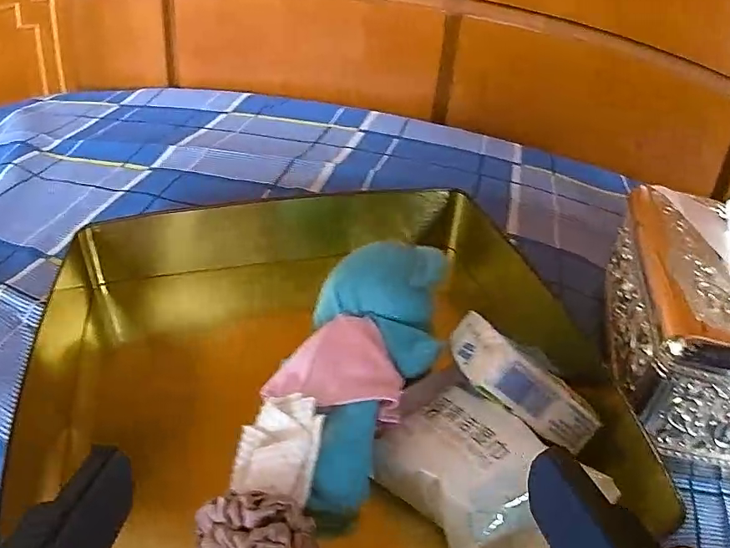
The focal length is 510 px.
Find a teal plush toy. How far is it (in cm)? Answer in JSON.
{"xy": [377, 296], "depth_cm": 26.4}
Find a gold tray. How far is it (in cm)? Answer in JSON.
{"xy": [251, 255], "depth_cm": 36.3}
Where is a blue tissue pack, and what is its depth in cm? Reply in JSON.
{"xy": [523, 384], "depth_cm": 21.0}
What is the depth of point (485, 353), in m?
0.220
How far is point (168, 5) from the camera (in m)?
0.613
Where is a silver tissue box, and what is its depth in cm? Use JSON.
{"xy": [711, 355], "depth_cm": 18.5}
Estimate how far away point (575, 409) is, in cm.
21.5
